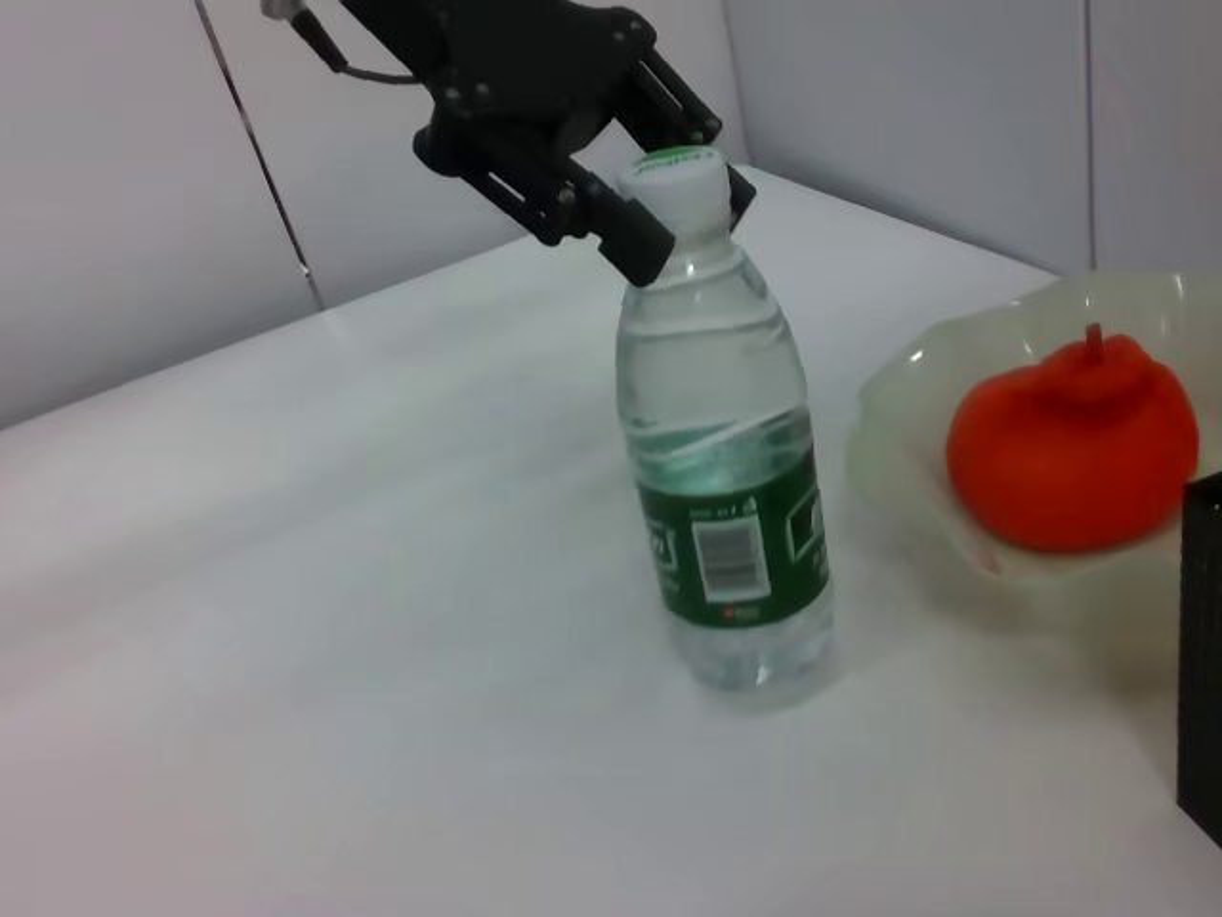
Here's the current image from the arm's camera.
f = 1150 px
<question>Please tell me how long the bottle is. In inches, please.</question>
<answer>7.3 in</answer>
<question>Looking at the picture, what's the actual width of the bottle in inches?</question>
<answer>2.3 in</answer>
